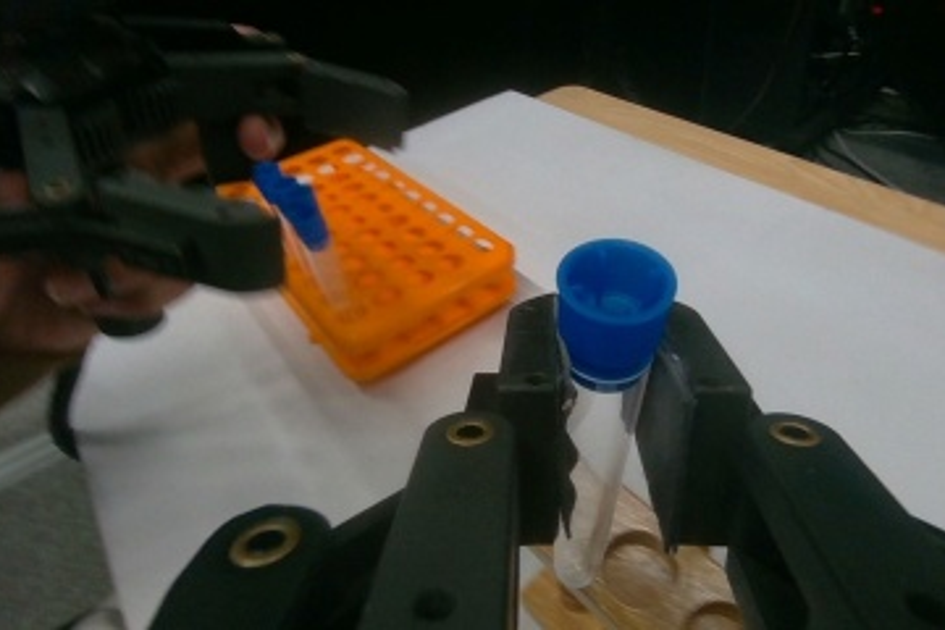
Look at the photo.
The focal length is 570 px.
Query: How long is it, the blue cap at <618, 282>?
A. 0.8 in B. 1.6 in
Result: A
Query: Measured side to side, is the blue cap at <618, 282> larger than 1 in?
A. No B. Yes
Result: A
Query: Give me the range from the camera to the blue cap at <618, 282>.
A. 2.8 in B. 1.7 in C. 1.0 in
Result: A
Query: Quick one: depth of the orange rack?
A. 40.0 in B. 23.6 in C. 14.0 in D. 8.2 in
Result: C
